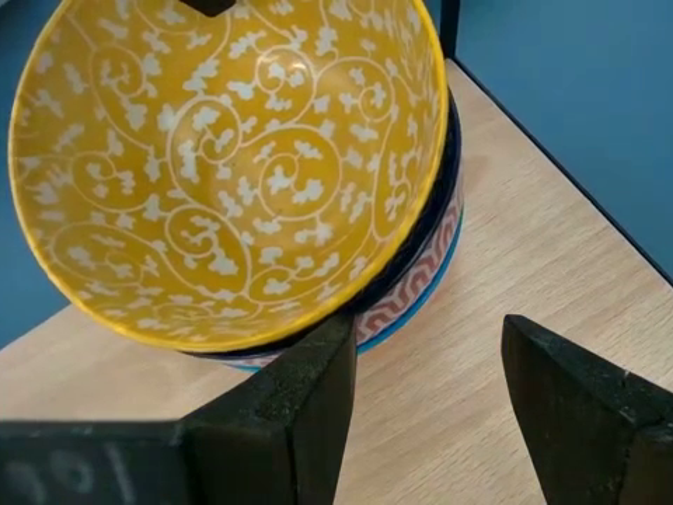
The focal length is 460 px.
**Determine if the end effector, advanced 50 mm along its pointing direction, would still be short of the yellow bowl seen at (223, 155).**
Yes

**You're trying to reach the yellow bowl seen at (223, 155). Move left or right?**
Left

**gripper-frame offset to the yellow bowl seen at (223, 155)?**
Left 69 mm, up 32 mm and forward 67 mm

